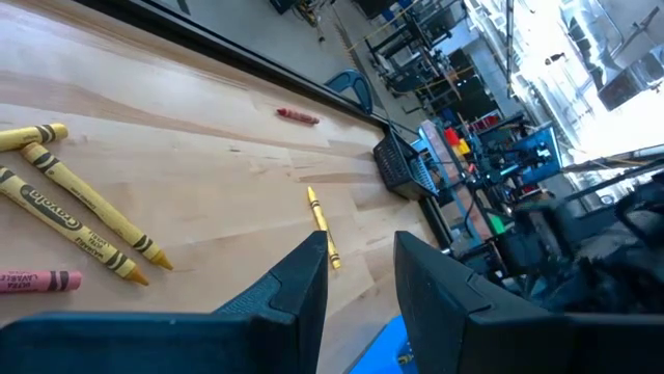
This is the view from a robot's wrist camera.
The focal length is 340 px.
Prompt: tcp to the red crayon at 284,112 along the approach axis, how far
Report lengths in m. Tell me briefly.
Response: Something like 0.322 meters.

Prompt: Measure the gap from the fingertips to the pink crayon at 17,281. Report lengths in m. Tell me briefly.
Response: About 0.144 meters straight-line.

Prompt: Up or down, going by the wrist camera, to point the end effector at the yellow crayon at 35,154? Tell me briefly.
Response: Direction: up.

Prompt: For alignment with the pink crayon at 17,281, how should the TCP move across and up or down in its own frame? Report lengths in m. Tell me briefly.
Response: It's 0.140 meters left and 0.026 meters down.

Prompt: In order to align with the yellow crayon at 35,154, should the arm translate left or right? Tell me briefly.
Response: Left, judging by the image.

